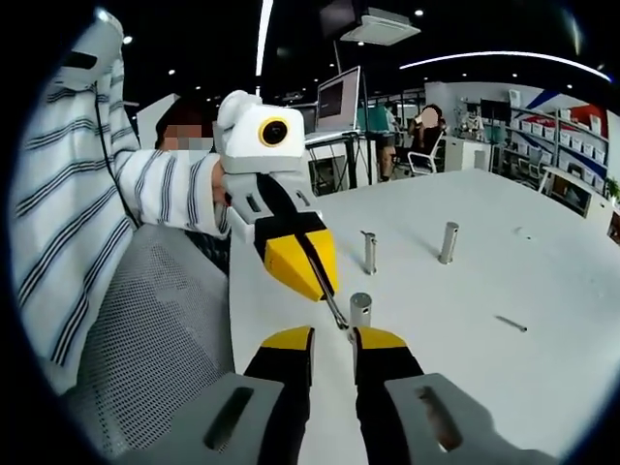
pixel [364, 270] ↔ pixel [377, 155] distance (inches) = 92.0
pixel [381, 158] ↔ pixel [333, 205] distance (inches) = 81.8
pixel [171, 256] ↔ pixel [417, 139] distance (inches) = 101.3
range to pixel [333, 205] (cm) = 52.5
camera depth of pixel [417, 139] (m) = 2.081
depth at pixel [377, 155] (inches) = 90.7
